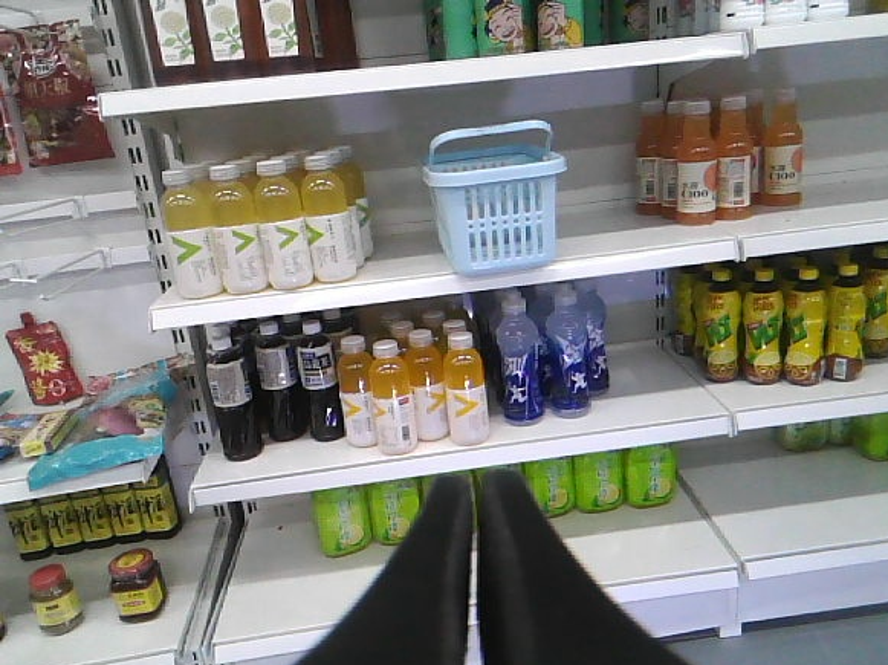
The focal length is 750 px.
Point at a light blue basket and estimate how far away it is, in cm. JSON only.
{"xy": [497, 204], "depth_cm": 106.4}
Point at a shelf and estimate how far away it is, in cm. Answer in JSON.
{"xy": [612, 243], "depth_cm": 119.2}
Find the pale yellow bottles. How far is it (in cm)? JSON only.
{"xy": [262, 222], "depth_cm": 109.0}
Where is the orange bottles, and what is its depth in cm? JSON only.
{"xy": [725, 153], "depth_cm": 113.5}
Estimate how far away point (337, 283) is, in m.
1.138
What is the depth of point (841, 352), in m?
1.229
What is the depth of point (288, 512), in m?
1.562
